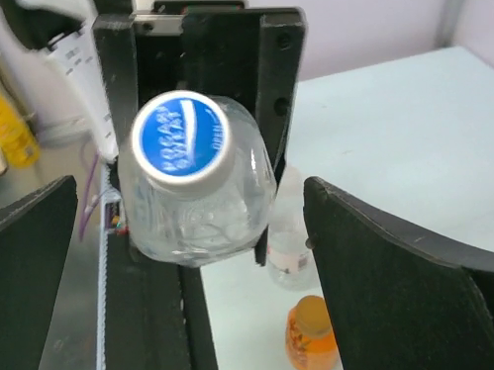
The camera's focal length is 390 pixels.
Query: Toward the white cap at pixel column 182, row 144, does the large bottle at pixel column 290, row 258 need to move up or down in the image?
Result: up
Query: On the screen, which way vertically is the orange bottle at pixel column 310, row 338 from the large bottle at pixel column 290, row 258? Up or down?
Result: down
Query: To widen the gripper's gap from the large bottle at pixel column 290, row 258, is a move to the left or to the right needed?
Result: left
